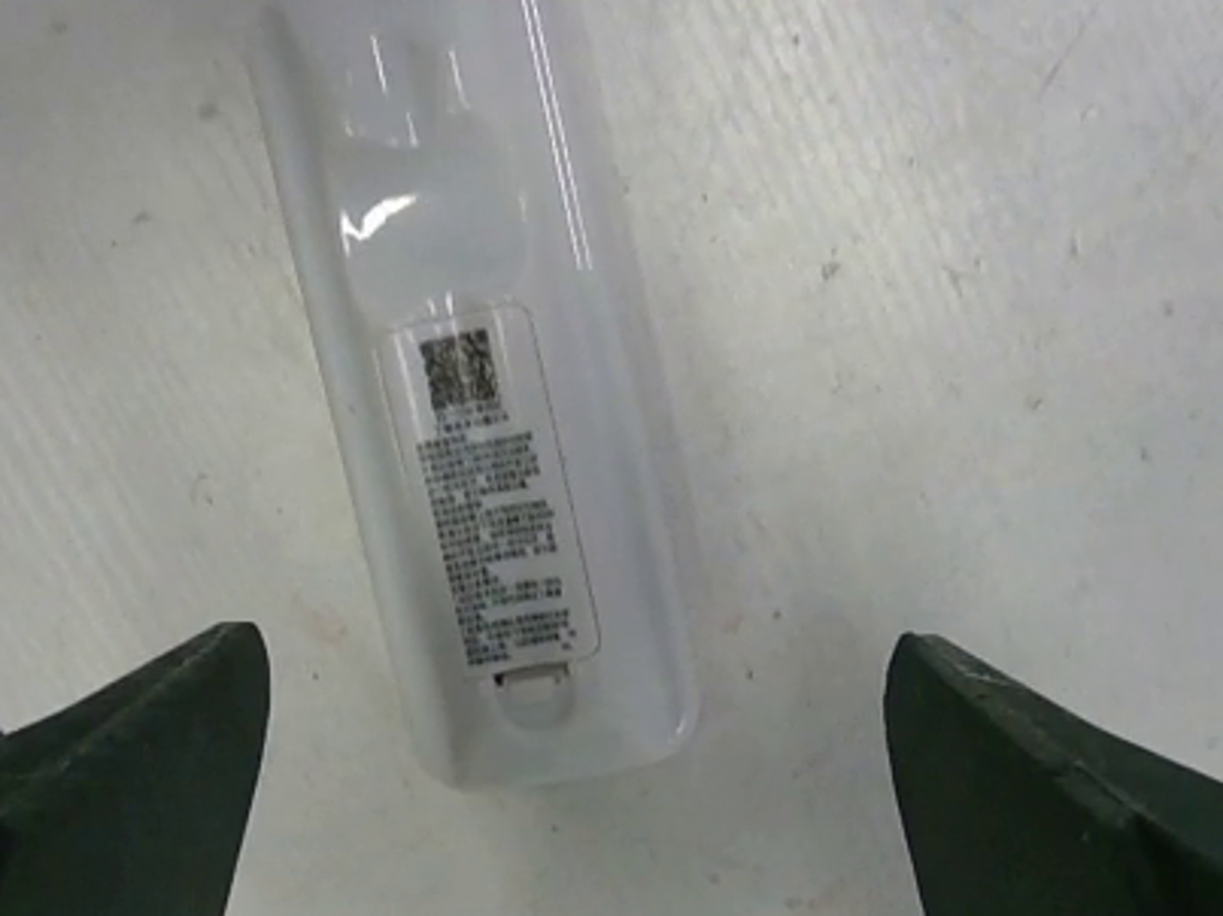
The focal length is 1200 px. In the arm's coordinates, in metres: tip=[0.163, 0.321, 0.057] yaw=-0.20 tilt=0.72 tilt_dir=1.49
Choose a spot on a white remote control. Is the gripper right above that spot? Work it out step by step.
White remote control: pixel (481, 483)
Where the gripper would land: (598, 595)
Error right in the picture ≈ -0.018 m
Error up in the picture ≈ 0.017 m
Picture right, in the arm's axes = (cos(yaw), sin(yaw)) = (cos(-0.20), sin(-0.20)) = (0.980, -0.199)
Picture up, in the arm's axes = (-sin(yaw), cos(yaw)) = (0.199, 0.980)
Move = error right · picture right + error up · picture up = -0.018 · (0.980, -0.199) + 0.017 · (0.199, 0.980) = (-0.014, 0.020) m
New position = tip + move = (0.163, 0.321) + (-0.014, 0.020) = (0.149, 0.341) m
Distance to move = √((-0.014)² + 0.020²) = 0.024 m
Lined up (within 0.02 m)? 0.024 ≥ 0.02, so no
